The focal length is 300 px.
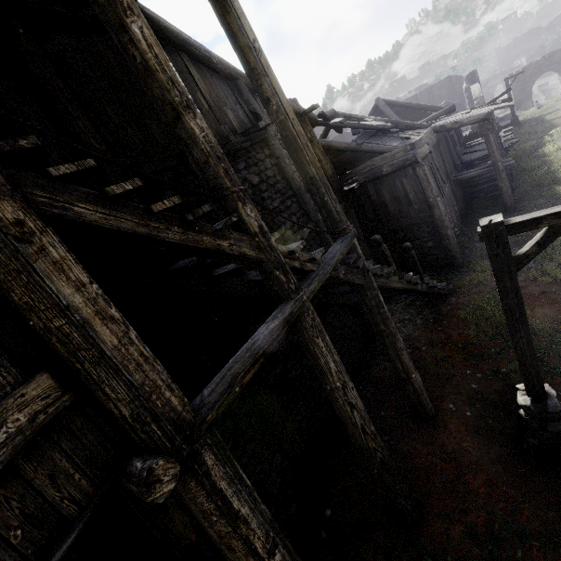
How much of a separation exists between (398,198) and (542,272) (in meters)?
5.69

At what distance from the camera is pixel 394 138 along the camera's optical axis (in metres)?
13.3

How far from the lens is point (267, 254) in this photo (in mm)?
4016

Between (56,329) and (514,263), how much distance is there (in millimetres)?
5655

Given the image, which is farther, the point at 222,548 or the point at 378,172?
the point at 378,172

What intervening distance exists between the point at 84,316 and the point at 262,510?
8.64 feet

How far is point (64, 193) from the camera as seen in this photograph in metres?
2.42

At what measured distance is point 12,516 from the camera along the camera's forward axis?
1915 millimetres

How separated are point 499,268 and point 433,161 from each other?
1149 cm

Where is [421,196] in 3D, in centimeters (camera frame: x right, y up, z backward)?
(581, 347, -1232)

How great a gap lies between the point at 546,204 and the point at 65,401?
61.3 feet

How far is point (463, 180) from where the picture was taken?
61.0 feet

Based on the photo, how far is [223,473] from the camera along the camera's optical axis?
2.80 metres

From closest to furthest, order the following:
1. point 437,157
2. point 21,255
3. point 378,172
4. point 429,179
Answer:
point 21,255 < point 429,179 < point 378,172 < point 437,157

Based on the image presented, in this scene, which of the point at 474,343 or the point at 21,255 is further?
the point at 474,343

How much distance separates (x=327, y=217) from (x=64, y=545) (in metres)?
5.41

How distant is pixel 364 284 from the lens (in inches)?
240

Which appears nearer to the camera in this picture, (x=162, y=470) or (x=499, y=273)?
(x=162, y=470)

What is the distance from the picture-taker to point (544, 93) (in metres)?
59.4

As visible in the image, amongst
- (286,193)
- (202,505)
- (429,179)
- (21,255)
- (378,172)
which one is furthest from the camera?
(378,172)

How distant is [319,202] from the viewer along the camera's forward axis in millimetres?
5705

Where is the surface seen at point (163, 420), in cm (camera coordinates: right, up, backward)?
(-99, -117, -249)

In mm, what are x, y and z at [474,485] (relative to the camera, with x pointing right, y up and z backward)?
(3732, -3947, -5744)
